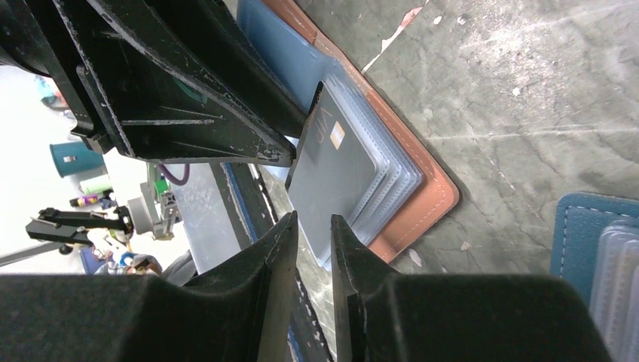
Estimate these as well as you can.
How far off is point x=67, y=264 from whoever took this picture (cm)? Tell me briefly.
Point x=67, y=264 sits 220.8 cm from the camera.
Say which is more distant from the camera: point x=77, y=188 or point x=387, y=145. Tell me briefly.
Checking point x=77, y=188 against point x=387, y=145, the farther from the camera turns out to be point x=77, y=188.
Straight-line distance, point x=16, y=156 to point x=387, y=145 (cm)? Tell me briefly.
In the real scene, point x=16, y=156 and point x=387, y=145 are separated by 299.1 cm, point to point.
